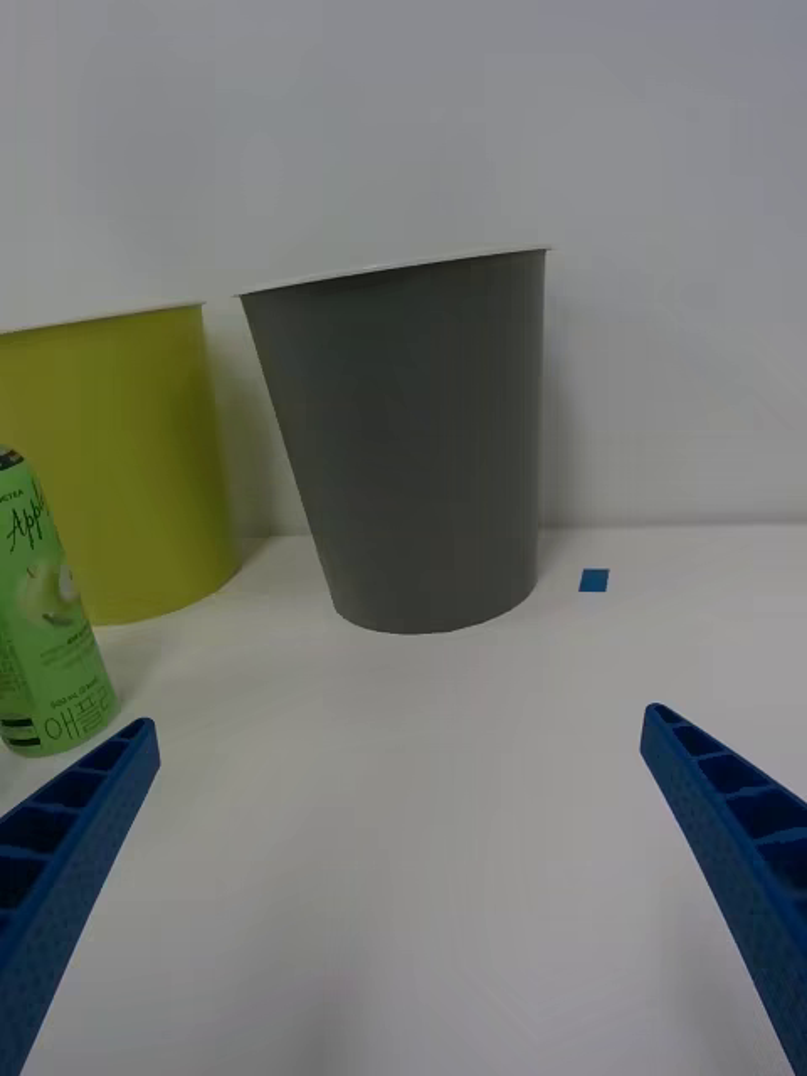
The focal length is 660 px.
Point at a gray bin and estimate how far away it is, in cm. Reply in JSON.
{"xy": [422, 453], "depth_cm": 38.8}
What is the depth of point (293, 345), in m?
0.373
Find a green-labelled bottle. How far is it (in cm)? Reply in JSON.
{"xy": [44, 614], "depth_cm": 35.1}
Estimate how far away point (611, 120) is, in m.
0.446
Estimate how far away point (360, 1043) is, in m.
0.208
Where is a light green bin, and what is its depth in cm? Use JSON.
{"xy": [128, 464], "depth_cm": 48.1}
